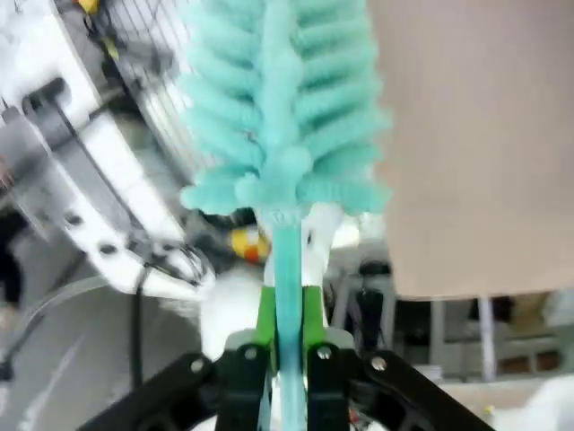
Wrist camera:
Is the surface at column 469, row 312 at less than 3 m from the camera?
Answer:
Yes
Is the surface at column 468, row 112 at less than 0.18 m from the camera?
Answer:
No
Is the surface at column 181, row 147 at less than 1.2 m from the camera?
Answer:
Yes
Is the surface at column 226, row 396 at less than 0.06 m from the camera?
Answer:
No
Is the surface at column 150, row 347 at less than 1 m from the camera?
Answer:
No
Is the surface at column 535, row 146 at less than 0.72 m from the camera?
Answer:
Yes
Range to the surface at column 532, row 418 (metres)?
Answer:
1.201 m
